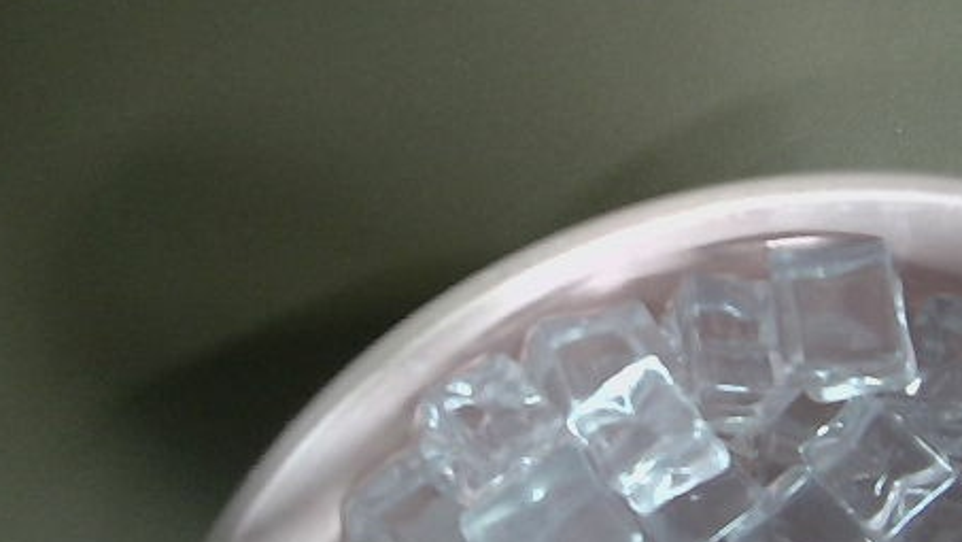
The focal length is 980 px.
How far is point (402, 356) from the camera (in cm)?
13.6
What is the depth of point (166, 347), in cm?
22.8
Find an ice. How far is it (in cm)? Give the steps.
Location: (835, 288)
Opposite edges: (828, 239), (854, 394)
Apparent span = sqrt((854 - 828)^2 + (394 - 239)^2) = 157 px
Actual span: about 2.8 cm
Distance = focal length * actual span / apparent span = 980 * 2.8 / 157 = 17.5 cm
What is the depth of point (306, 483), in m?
0.15
